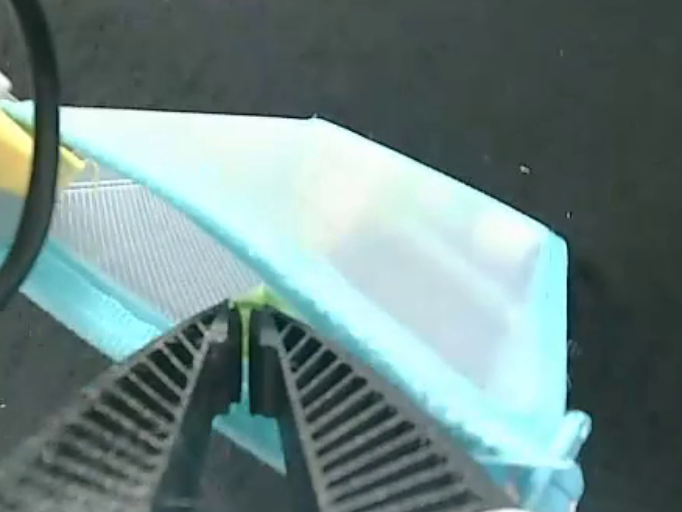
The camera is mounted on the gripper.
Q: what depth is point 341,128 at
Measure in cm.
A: about 31.5 cm
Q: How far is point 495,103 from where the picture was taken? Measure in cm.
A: about 32.9 cm
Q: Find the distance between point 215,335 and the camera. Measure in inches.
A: about 4.7 in
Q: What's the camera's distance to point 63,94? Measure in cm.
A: about 36.5 cm
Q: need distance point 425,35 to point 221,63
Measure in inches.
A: about 4.1 in
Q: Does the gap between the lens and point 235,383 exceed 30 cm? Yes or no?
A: no
